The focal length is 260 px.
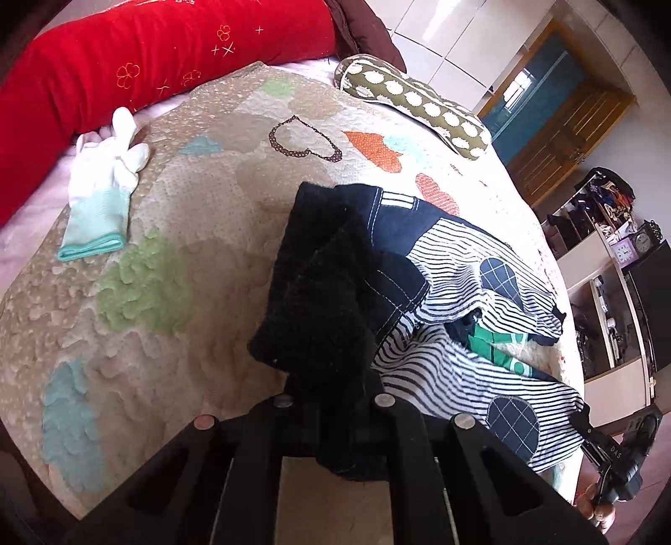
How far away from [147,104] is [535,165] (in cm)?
319.2

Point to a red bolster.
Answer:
[147, 59]

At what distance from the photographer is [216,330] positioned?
0.164m

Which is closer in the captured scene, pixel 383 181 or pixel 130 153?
pixel 130 153

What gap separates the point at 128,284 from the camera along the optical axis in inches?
5.86

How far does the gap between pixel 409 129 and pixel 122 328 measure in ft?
1.883

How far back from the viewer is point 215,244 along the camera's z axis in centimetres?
19.3

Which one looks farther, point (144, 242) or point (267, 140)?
point (267, 140)

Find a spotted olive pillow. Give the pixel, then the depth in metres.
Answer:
(411, 105), 0.472 metres

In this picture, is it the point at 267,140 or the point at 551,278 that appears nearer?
the point at 267,140

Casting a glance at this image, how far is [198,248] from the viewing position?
0.186 m

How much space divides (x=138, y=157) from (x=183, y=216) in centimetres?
8.9

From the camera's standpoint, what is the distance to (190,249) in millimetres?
183

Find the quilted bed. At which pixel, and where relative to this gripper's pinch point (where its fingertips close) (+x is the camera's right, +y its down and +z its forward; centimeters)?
[168, 319], offset (-11.5, -0.9, 2.2)

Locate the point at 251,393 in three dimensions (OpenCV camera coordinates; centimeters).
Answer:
(-5.4, 7.3, 15.4)

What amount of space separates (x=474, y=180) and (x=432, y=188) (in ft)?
0.681

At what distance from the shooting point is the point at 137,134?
0.211 meters

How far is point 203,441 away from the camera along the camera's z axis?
0.183 feet

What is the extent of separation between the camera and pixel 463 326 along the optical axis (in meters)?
0.216

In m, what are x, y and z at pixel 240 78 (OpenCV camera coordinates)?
(-0.178, -0.391, 0.356)

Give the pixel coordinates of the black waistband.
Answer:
(319, 302)
